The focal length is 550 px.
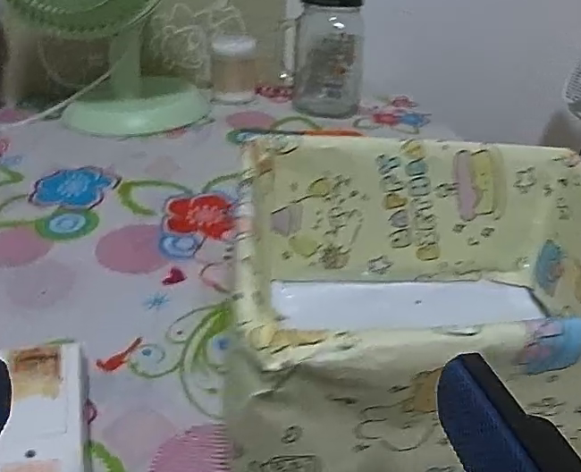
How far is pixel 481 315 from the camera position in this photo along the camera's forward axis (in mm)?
307

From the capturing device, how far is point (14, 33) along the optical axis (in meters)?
0.628

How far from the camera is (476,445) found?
94mm

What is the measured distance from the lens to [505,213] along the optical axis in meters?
0.303

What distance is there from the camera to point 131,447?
22.7 cm

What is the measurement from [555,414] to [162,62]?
0.647 m

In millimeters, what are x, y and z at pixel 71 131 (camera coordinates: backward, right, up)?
(-562, -238, 113)

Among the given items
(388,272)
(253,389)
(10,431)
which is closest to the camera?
(253,389)

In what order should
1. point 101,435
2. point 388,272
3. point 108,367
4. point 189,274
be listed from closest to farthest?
point 101,435 < point 108,367 < point 388,272 < point 189,274

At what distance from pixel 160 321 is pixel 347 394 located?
0.559 feet

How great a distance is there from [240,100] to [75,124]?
0.203m

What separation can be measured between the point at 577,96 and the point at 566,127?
18.4 cm

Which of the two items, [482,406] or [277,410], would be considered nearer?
[482,406]

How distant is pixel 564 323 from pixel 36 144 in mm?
519

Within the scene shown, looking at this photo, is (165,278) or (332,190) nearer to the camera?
(332,190)

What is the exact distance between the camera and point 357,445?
0.576ft

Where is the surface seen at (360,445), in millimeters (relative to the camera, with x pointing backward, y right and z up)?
(-176, 25, -70)

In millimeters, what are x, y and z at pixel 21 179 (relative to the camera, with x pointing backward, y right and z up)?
(-453, -241, 50)

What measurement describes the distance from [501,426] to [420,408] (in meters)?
0.084

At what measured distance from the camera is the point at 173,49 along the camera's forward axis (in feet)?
2.244

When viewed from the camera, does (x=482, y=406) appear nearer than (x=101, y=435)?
Yes

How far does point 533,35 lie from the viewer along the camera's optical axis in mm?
755

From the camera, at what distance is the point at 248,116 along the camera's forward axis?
0.608 metres
